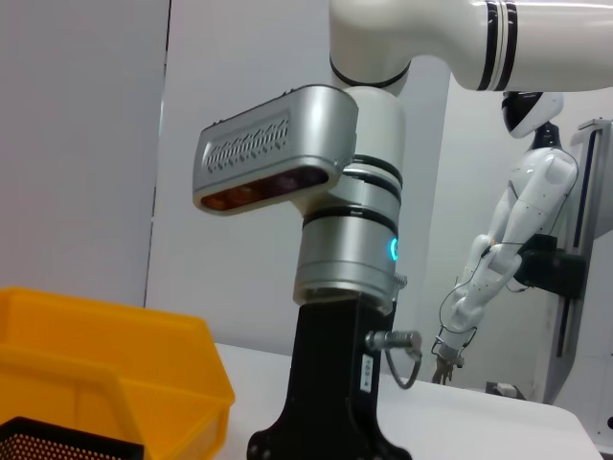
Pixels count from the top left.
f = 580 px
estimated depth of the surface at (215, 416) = 0.451 m
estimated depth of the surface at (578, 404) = 1.896 m
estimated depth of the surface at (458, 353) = 1.989 m
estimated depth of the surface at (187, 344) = 0.483 m
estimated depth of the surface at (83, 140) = 0.678 m
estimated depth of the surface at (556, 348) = 1.912 m
